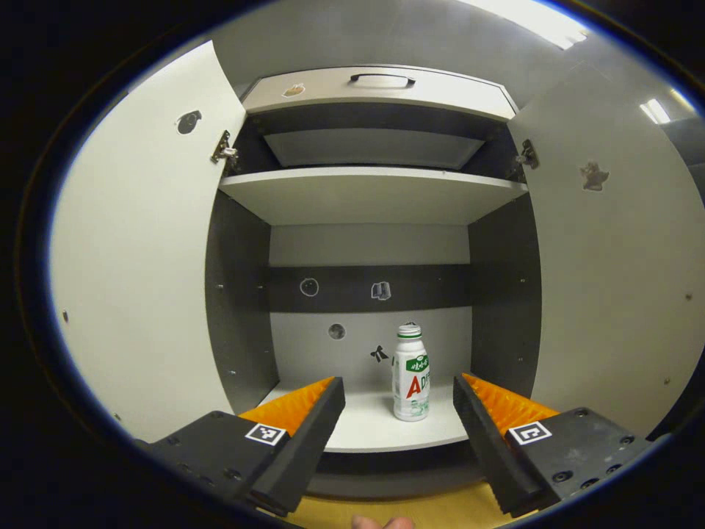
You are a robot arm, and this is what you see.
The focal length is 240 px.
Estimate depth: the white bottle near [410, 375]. Roughly 12.8 inches
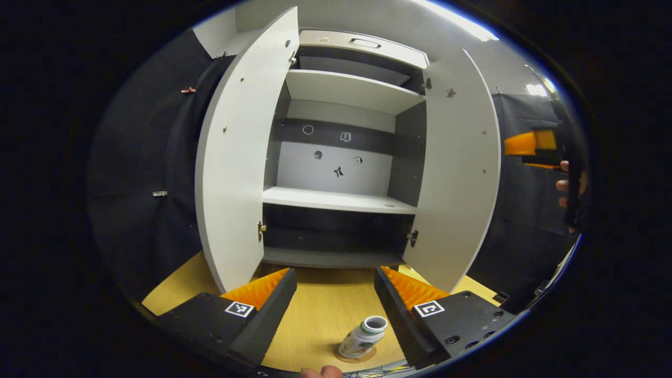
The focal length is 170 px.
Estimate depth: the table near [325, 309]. Roughly 15.1 inches
